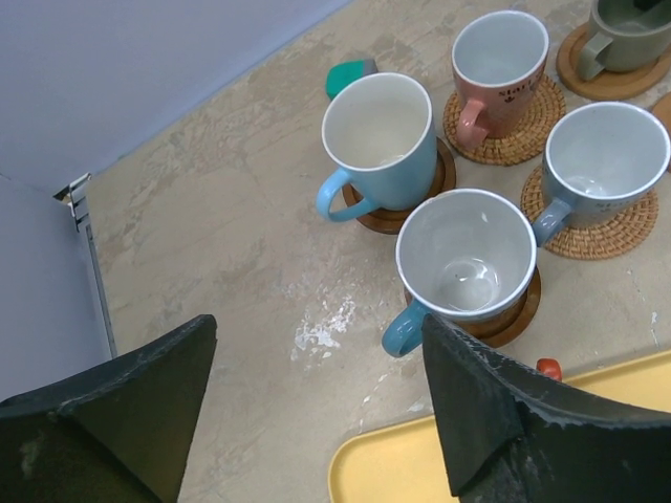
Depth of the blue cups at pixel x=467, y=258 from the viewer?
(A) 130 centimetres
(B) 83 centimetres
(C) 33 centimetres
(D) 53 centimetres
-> (C)
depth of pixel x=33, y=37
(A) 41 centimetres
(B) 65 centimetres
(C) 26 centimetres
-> (A)
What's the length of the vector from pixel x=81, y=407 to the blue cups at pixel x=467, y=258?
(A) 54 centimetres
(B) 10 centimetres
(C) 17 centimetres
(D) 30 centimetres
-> (D)
